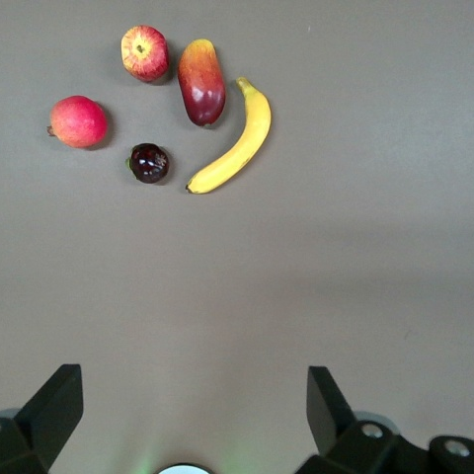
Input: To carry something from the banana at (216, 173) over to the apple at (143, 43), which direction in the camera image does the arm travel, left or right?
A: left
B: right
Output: A
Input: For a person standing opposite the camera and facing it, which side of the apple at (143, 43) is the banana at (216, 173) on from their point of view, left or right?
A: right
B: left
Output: B
